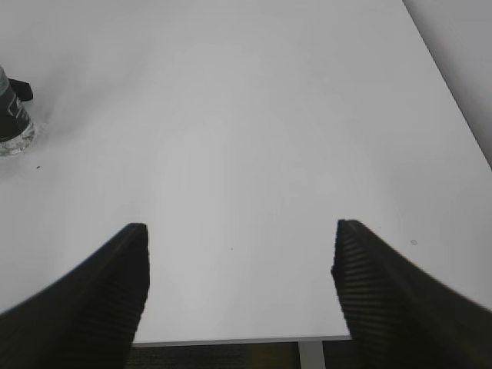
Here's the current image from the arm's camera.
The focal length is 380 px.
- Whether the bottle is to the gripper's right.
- no
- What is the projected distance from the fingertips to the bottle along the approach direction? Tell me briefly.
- Estimated 309 mm.
